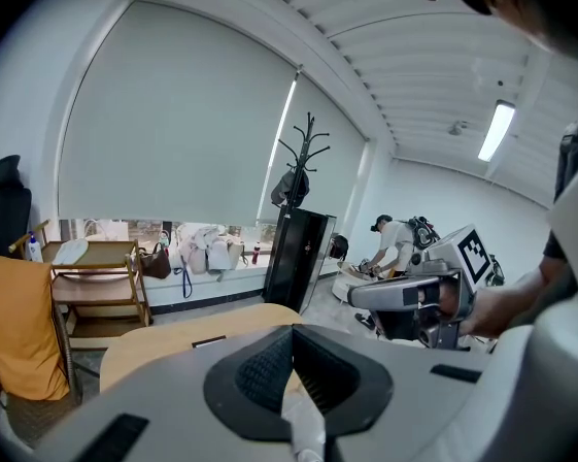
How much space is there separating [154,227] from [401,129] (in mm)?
3730

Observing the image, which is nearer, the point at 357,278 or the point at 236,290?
the point at 236,290

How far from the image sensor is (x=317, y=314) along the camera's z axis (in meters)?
1.585

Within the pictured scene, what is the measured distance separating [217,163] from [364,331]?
2.228 m

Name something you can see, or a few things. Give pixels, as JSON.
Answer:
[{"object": "person", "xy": [384, 250]}]

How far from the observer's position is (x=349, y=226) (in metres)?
2.637

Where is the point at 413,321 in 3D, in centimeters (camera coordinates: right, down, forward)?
(16.7, 11.6, 15.3)

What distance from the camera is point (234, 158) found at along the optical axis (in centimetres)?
125.9

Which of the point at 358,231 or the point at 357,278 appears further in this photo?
the point at 358,231

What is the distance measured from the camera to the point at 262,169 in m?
1.464

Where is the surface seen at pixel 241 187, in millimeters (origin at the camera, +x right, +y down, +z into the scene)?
(-434, -407, 1385)

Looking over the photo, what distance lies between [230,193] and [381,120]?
2.612 metres

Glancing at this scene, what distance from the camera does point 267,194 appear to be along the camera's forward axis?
62.76 inches

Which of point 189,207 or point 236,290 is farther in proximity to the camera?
point 236,290

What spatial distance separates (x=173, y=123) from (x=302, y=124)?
125.7 cm

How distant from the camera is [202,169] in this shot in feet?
3.680

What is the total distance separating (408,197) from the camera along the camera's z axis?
2.678 meters

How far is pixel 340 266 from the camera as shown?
6.397ft
